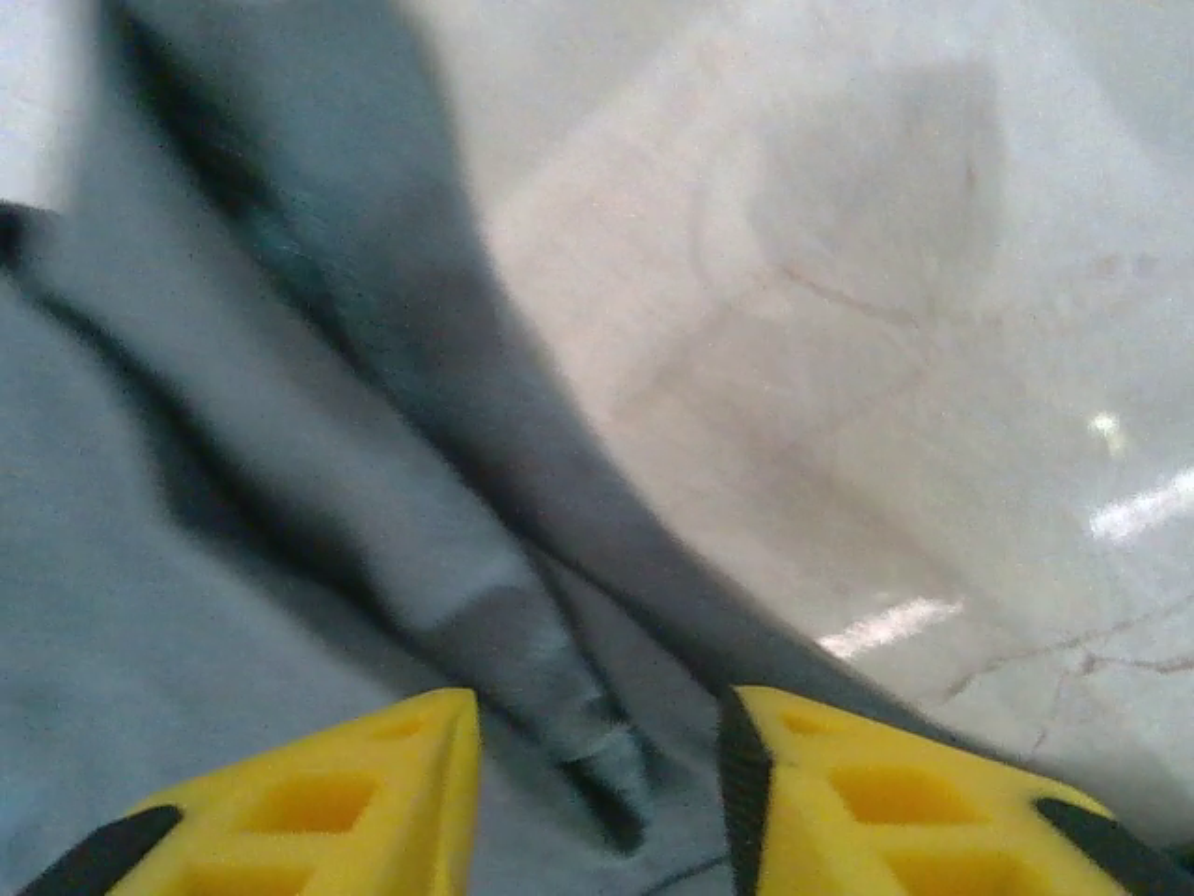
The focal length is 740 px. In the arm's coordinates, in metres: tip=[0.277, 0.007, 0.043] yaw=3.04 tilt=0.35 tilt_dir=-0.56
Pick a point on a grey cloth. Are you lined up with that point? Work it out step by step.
Grey cloth: at (308, 493)
Going straight down, the gripper lands at: (660, 604)
Offset right in the image: about -0.050 m
Offset up in the image: about 0.023 m
Image right, in the arm's axes = (cos(yaw), sin(yaw)) = (cos(3.04), sin(3.04)) = (-0.995, 0.101)
Image up, in the arm's axes = (-sin(yaw), cos(yaw)) = (-0.101, -0.995)
Move = offset right * image right + offset up * image up = -0.050 * (-0.995, 0.101) + 0.023 * (-0.101, -0.995) = (0.047, -0.028) m
New position = tip + move = (0.277, 0.007) + (0.047, -0.028) = (0.324, -0.021) m
Length of the move = sqrt(0.047^2 + (-0.028)^2) = 0.055 m
Lined up (within 0.02 m)? 0.055 >= 0.02, so no
